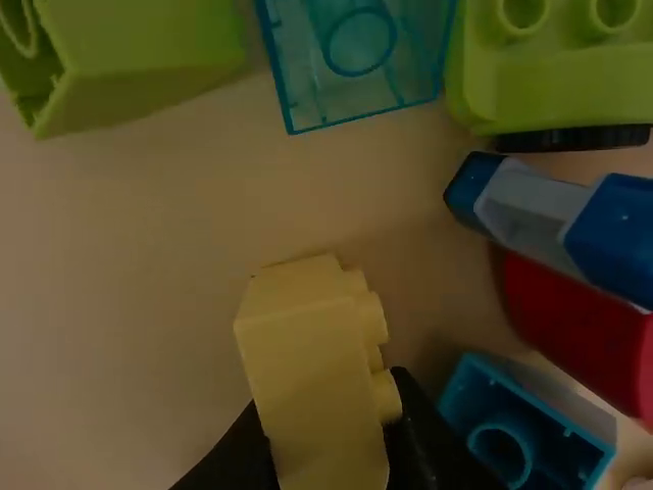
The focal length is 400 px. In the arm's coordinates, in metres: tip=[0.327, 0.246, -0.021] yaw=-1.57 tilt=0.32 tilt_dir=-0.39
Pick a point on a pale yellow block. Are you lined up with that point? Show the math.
Pale yellow block: pixel (311, 357)
Spot straight below the gripper: (337, 393)
Gap right in the image ~ -0.008 m
Gap up in the image ~ 0.022 m
Image right, in the arm's axes = (cos(yaw), sin(yaw)) = (cos(-1.57), sin(-1.57)) = (0.001, -1.000)
Image up, in the arm's axes = (-sin(yaw), cos(yaw)) = (1.000, 0.001)
Move = gap right * image right + gap up * image up = -0.008 * (0.001, -1.000) + 0.022 * (1.000, 0.001) = (0.022, 0.008) m
New position = tip + move = (0.327, 0.246) + (0.022, 0.008) = (0.349, 0.254) m
Distance to move = sqrt(0.022**2 + 0.008**2) = 0.023 m
Lined up (within 0.02 m)? 0.023 >= 0.02, so no
